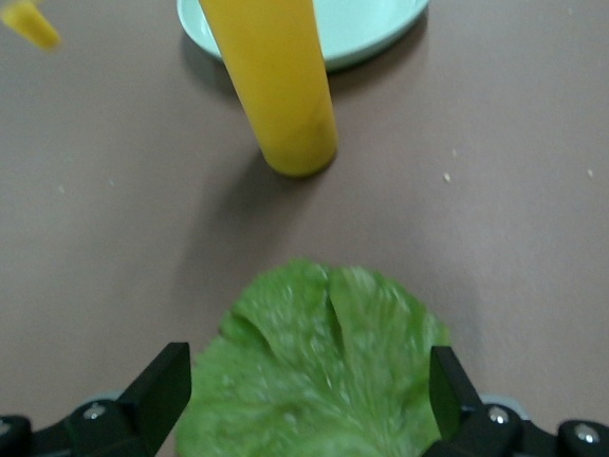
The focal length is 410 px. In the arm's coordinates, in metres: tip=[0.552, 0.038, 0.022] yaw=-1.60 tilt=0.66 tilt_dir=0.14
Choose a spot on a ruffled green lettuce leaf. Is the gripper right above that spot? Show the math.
Ruffled green lettuce leaf: at (317, 372)
Where the gripper would land: (319, 359)
Gap right in the image ≈ 0.000 m
Gap up in the image ≈ -0.005 m
Image right, in the arm's axes = (cos(yaw), sin(yaw)) = (cos(-1.60), sin(-1.60)) = (-0.029, -1.000)
Image up, in the arm's axes = (-sin(yaw), cos(yaw)) = (1.000, -0.029)
Move = gap right × image right + gap up × image up = 0.000 × (-0.029, -1.000) + (-0.005) × (1.000, -0.029) = (-0.005, 0.000) m
Target = tip + move = (0.552, 0.038) + (-0.005, 0.000) = (0.547, 0.038) m
Length of the move = √((-0.005)² + 0.000²) = 0.005 m
Lined up (within 0.02 m)? 0.005 < 0.02, so yes
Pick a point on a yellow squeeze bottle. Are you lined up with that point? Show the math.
Yellow squeeze bottle: at (270, 55)
Where the gripper would land: (319, 359)
Gap right in the image ≈ -0.010 m
Gap up in the image ≈ 0.110 m
Image right, in the arm's axes = (cos(yaw), sin(yaw)) = (cos(-1.60), sin(-1.60)) = (-0.029, -1.000)
Image up, in the arm's axes = (-sin(yaw), cos(yaw)) = (1.000, -0.029)
Move = gap right × image right + gap up × image up = -0.010 × (-0.029, -1.000) + 0.110 × (1.000, -0.029) = (0.110, 0.007) m
Target = tip + move = (0.552, 0.038) + (0.110, 0.007) = (0.662, 0.045) m
Length of the move = √(0.110² + 0.007²) = 0.110 m
Lined up (within 0.02 m)? 0.110 ≥ 0.02, so no
